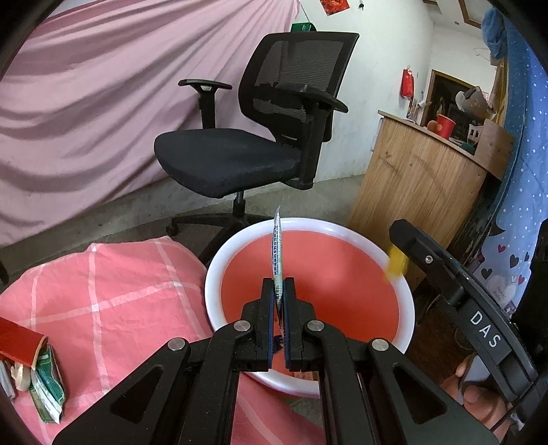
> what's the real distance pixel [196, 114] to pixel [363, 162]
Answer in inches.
74.3 in
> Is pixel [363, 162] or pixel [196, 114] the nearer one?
Pixel [196, 114] is nearer the lens.
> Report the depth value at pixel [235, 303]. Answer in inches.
About 9.7 in from the camera.
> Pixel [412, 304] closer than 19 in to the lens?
yep
